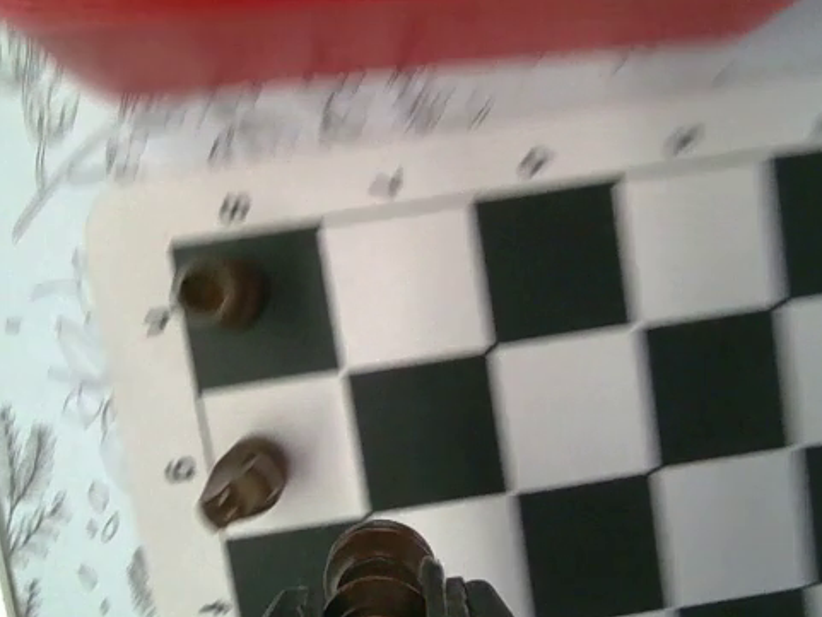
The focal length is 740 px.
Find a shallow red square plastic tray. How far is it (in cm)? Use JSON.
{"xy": [154, 17], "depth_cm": 13.0}
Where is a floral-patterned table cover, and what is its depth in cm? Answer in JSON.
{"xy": [35, 141], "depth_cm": 17.8}
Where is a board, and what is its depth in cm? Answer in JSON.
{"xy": [669, 340], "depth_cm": 18.4}
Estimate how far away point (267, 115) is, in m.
0.18
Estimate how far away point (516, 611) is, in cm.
18.9
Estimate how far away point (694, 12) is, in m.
0.16
